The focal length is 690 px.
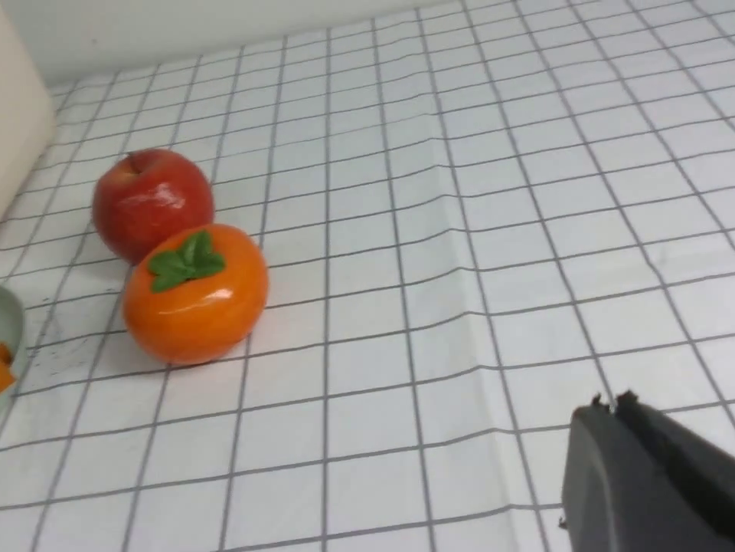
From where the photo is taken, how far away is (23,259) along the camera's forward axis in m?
0.53

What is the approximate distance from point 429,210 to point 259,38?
0.42 metres

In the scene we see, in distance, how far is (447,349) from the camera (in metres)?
0.38

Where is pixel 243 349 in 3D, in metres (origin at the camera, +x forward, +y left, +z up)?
(0.409, 0.074, -0.044)

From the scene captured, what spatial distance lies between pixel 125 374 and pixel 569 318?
0.847 feet

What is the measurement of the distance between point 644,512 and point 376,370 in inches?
11.64

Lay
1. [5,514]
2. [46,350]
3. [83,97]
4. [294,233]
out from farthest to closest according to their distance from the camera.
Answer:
[83,97] → [294,233] → [46,350] → [5,514]

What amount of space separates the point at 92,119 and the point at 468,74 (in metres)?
0.38

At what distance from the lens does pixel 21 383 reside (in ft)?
1.38

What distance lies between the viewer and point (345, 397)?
368 millimetres

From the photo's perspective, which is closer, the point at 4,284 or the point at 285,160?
the point at 4,284

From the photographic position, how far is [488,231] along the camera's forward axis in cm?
45.2

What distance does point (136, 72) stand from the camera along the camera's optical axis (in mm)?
782

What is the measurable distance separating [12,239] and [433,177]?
0.34 meters

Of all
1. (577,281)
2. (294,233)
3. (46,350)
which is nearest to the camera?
(577,281)

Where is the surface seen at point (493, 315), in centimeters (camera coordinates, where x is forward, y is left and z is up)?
(39.5, -7.1, -2.2)

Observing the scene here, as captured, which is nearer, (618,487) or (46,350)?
(618,487)

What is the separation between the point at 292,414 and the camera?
0.36m

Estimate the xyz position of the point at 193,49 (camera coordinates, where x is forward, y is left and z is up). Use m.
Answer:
(0.793, 0.199, 0.258)

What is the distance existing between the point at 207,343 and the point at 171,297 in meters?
0.03

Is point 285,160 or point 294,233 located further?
point 285,160

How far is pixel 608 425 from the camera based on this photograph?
3.98 inches

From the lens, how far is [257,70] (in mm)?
724
